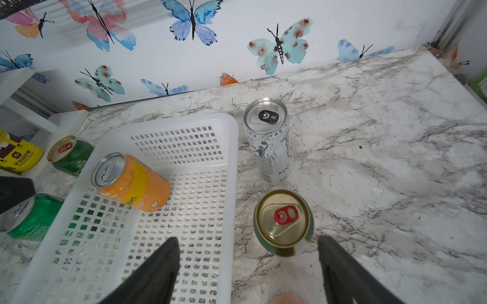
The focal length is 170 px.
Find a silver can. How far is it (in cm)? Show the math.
Pixel: (266, 119)
Edge pixels: (249, 144), (288, 137)
Apparent size = sqrt((288 - 249)**2 + (144 - 137)**2) = 40 px
Physical size ~ 4.9 cm
Depth = focal length * physical size / apparent size = 170 * 4.9 / 40 = 20.8 cm
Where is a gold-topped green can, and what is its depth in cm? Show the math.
Pixel: (283, 215)
Edge pixels: (256, 236), (310, 209)
Apparent size = sqrt((310 - 256)**2 + (236 - 209)**2) = 60 px
Physical size ~ 6.0 cm
Depth = focal length * physical size / apparent size = 170 * 6.0 / 60 = 17.0 cm
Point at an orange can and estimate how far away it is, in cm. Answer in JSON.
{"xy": [124, 179], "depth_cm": 23.8}
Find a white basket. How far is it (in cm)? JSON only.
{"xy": [87, 257], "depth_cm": 25.0}
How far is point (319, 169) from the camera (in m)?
0.31
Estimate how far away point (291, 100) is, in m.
0.40
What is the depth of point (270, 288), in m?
0.24
